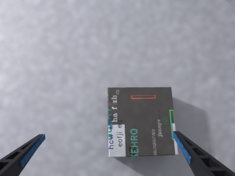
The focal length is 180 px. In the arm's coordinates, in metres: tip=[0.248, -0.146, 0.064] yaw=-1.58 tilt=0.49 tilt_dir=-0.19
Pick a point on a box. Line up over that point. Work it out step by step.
Box: pixel (140, 122)
Where the gripper would land: (107, 134)
Offset right in the image ≈ 0.032 m
Offset up in the image ≈ 0.010 m
Image right, in the arm's axes = (cos(yaw), sin(yaw)) = (cos(-1.58), sin(-1.58)) = (-0.009, -1.000)
Image up, in the arm's axes = (-sin(yaw), cos(yaw)) = (1.000, -0.009)
Move = offset right × image right + offset up × image up = 0.032 × (-0.009, -1.000) + 0.010 × (1.000, -0.009) = (0.010, -0.032) m
Goal = tip + move = (0.248, -0.146) + (0.010, -0.032) = (0.258, -0.178) m
Length of the move = √(0.010² + (-0.032)²) = 0.034 m
Lined up already (within 0.02 m)? 0.034 ≥ 0.02, so no
